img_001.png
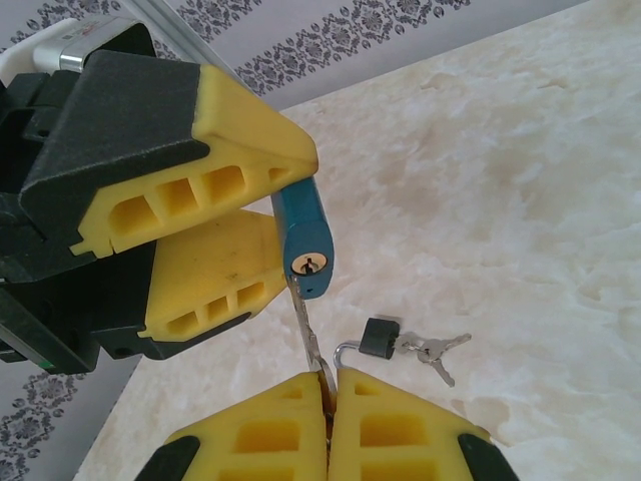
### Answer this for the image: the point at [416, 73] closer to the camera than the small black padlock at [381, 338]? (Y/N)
N.

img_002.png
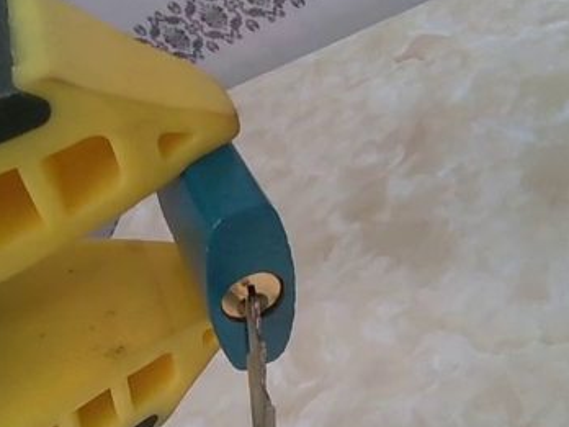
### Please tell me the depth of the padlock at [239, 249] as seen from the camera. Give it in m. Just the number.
0.097

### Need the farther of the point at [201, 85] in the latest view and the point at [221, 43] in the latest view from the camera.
point at [221, 43] in the latest view

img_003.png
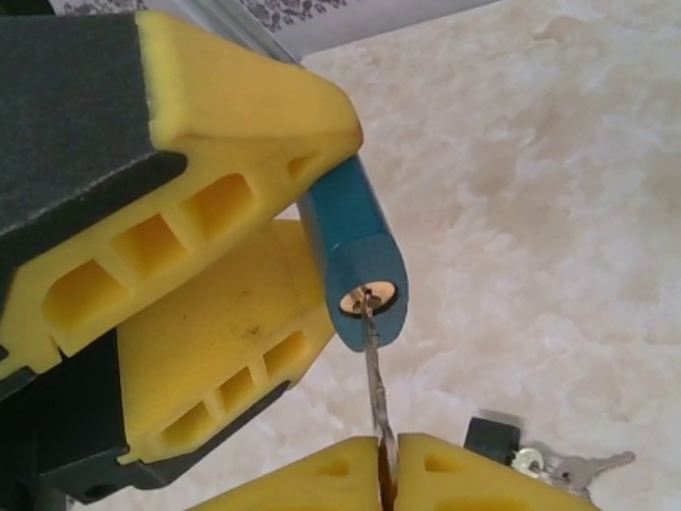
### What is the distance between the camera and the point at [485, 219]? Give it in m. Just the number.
0.429

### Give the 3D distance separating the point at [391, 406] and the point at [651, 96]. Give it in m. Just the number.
0.272

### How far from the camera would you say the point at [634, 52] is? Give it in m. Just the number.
0.412

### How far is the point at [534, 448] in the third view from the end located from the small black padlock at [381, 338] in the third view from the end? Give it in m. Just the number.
0.132

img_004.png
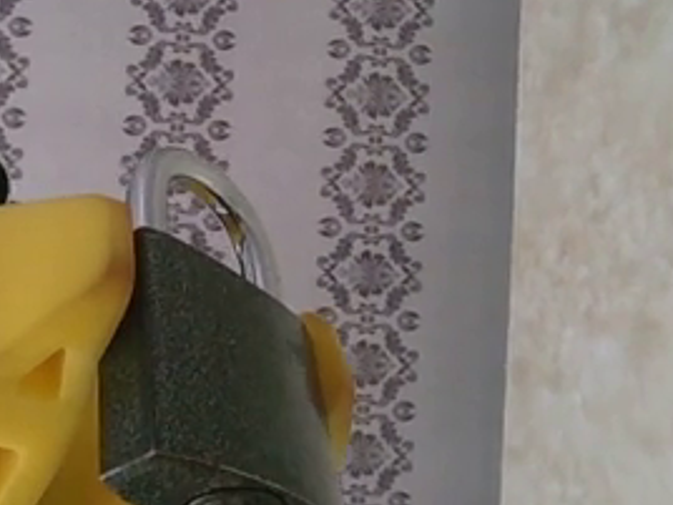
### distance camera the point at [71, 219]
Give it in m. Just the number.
0.106

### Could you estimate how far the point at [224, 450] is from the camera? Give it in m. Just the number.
0.098

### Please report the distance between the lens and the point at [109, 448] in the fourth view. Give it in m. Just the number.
0.097

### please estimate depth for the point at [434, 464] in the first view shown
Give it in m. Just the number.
0.058

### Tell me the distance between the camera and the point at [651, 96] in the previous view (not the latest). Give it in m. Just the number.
0.385

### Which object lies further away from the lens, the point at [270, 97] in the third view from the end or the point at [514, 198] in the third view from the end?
point at [270, 97] in the third view from the end

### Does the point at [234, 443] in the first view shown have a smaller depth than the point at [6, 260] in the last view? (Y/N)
Y.

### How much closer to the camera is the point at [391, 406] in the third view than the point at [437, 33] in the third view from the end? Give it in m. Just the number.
0.110

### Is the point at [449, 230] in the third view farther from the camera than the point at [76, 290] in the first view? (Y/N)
Y.

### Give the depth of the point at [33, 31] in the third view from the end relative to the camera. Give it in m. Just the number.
0.090

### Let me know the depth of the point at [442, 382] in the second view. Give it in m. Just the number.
0.332

